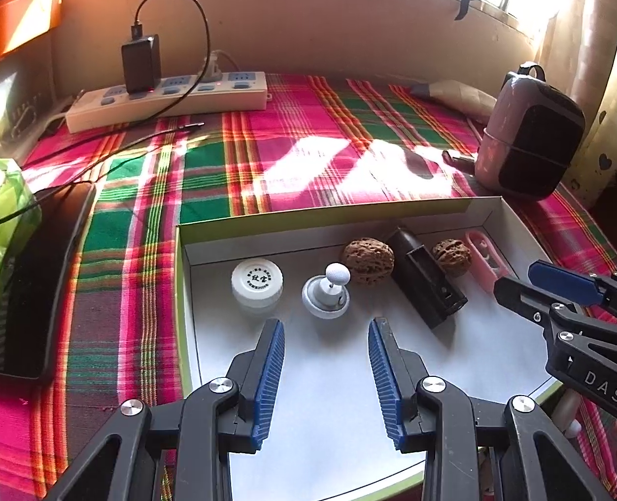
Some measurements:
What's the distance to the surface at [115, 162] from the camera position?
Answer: 23.3 cm
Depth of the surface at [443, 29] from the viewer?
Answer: 39.3 cm
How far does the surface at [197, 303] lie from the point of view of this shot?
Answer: 15.9 cm
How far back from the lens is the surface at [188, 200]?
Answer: 21.1 cm
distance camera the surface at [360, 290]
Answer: 17.9 cm
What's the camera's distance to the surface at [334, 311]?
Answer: 15.5 cm
